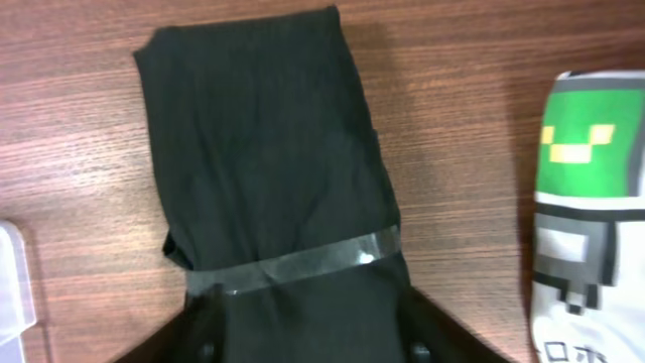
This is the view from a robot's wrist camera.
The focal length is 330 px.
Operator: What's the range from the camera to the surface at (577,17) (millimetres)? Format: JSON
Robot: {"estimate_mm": 189}
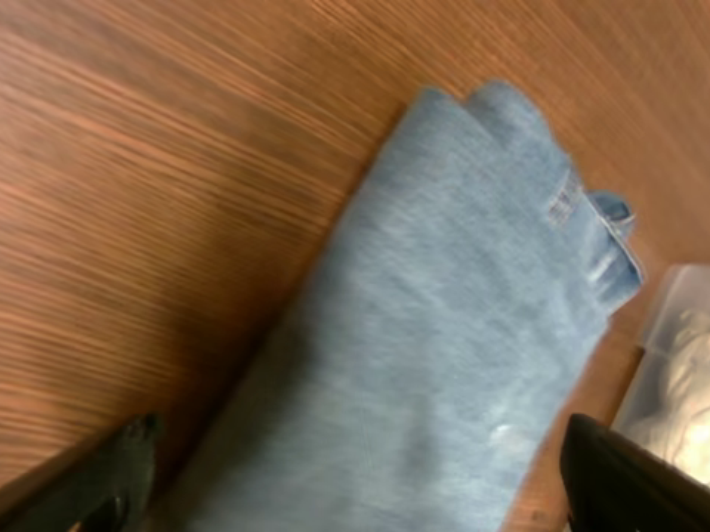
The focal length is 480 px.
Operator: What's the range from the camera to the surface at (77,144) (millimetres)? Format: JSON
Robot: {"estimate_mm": 157}
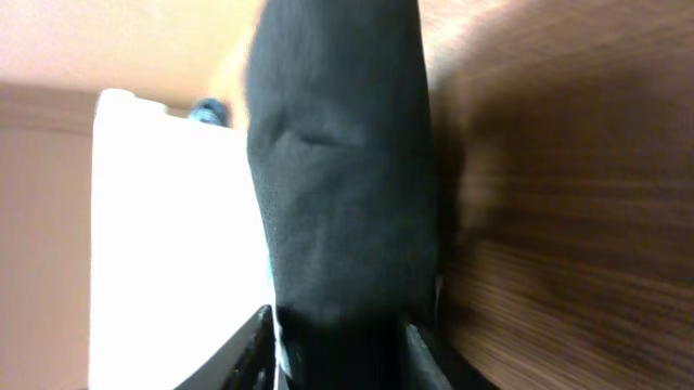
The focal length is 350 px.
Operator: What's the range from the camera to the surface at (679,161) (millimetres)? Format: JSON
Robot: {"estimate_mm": 90}
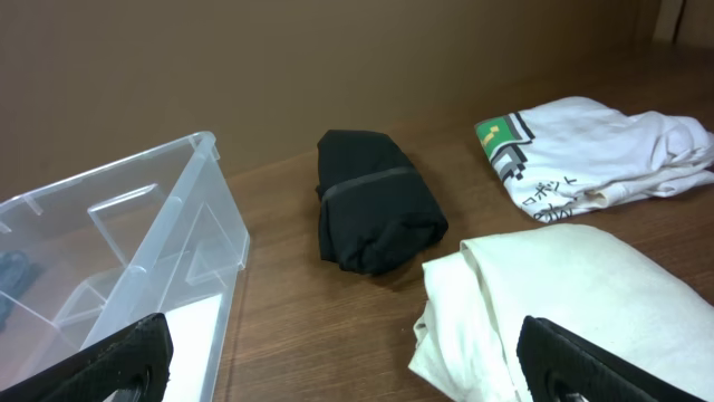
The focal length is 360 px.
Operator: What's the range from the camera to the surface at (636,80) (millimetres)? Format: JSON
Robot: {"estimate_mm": 481}
